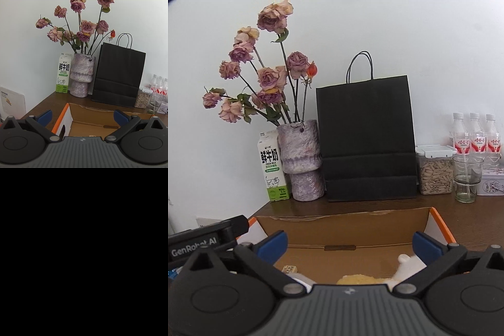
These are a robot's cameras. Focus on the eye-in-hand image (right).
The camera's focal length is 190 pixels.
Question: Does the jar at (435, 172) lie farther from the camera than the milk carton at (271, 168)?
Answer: no

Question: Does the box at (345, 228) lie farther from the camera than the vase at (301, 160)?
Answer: no

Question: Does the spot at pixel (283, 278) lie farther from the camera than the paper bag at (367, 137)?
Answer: no

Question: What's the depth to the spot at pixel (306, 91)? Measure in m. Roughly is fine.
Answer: 0.61m

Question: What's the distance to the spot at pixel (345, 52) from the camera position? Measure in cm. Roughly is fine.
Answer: 54cm

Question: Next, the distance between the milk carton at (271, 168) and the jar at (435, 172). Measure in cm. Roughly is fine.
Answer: 50cm

